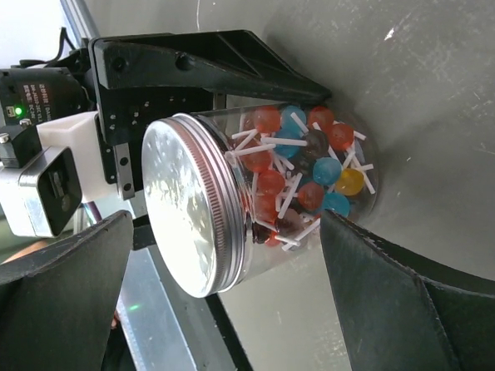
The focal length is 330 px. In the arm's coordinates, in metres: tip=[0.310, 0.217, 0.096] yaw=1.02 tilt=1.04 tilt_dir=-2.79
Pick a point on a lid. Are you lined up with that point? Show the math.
Lid: at (190, 188)
Going straight down, the gripper lands at: (338, 183)
Gap right in the picture ~ -0.001 m
Gap up in the picture ~ 0.018 m
Picture right, in the arm's axes = (cos(yaw), sin(yaw)) = (cos(1.02), sin(1.02)) = (0.523, 0.852)
Picture up, in the arm's axes = (-sin(yaw), cos(yaw)) = (-0.852, 0.523)
Move = gap right * picture right + gap up * picture up = -0.001 * (0.523, 0.852) + 0.018 * (-0.852, 0.523) = (-0.016, 0.009) m
New position = tip + move = (0.310, 0.217) + (-0.016, 0.009) = (0.294, 0.226) m
Length of the move = sqrt((-0.016)**2 + 0.009**2) = 0.018 m
Lined up (within 0.02 m)? 0.018 < 0.02, so yes
